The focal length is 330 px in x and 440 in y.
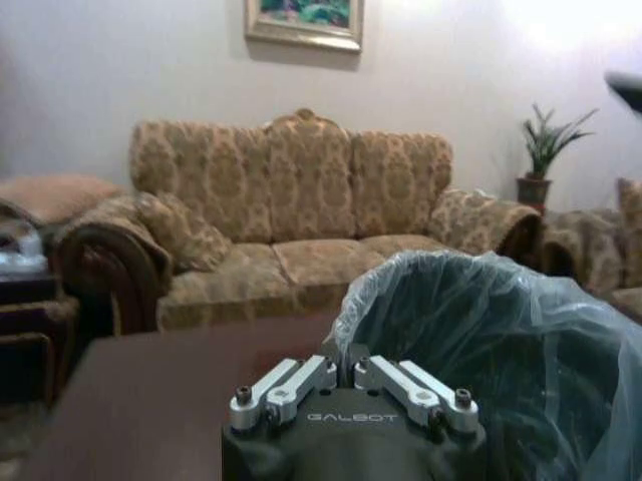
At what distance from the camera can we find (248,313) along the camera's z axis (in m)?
1.373

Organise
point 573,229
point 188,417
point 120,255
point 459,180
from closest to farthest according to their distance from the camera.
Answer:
1. point 188,417
2. point 120,255
3. point 573,229
4. point 459,180

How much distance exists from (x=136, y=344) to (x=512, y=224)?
1762mm

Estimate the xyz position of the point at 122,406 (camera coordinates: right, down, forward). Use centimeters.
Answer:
(-41.1, 25.0, 65.8)

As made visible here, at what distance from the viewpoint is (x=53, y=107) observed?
185.1 cm

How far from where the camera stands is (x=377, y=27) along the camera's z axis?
2.341 m

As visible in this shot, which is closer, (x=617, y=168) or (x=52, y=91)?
(x=52, y=91)

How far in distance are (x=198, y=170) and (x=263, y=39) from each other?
811 mm

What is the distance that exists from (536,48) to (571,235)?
5.791 feet

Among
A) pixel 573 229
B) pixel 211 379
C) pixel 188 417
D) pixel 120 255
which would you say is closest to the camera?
pixel 188 417

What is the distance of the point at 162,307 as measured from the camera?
129.5 cm

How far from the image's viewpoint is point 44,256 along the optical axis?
127.5cm

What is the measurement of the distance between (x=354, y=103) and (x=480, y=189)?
1275 millimetres

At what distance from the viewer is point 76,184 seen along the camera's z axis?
1614 mm

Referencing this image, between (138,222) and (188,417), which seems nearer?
(188,417)

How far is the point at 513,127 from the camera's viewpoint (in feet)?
9.361

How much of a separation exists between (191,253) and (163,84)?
39.81 inches

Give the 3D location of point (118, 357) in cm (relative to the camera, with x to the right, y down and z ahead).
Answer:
(-51.5, 21.5, 80.9)

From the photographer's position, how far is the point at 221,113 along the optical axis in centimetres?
212.9

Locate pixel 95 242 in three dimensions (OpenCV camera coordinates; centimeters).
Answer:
(-85.5, -0.3, 120.8)

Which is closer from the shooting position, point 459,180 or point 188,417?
point 188,417

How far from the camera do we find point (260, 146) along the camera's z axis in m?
1.961

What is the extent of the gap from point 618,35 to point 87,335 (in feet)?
14.402
